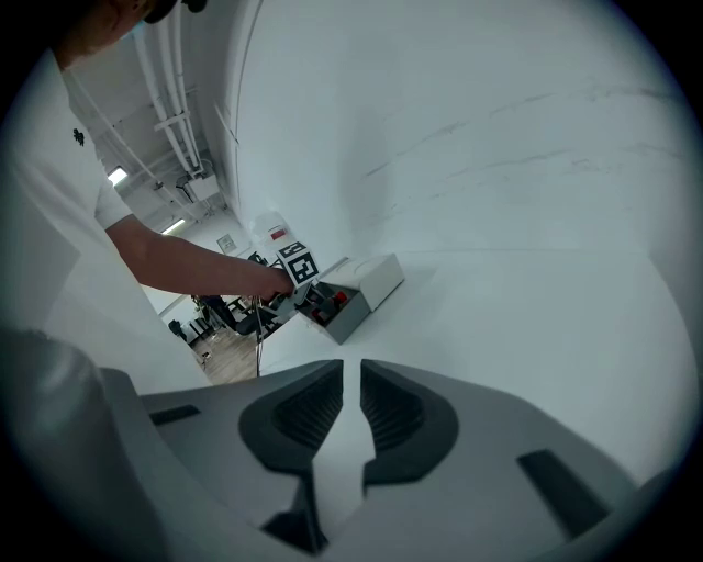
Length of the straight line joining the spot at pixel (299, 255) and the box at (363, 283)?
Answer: 5.6 in.
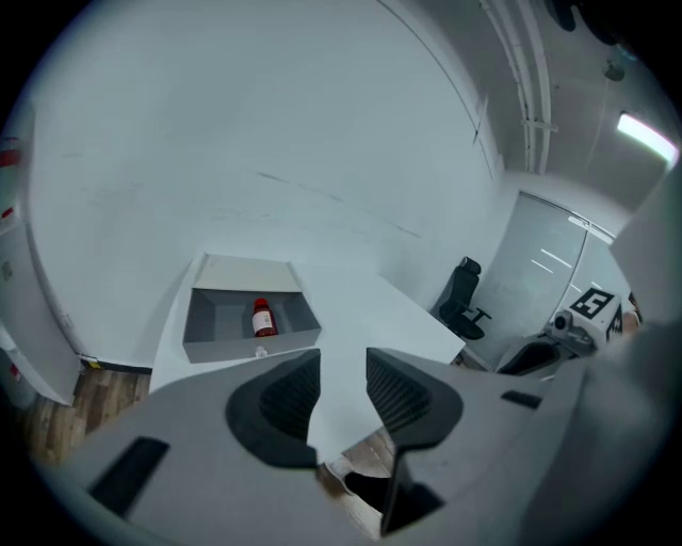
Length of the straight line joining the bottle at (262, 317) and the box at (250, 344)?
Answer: 2.5 in.
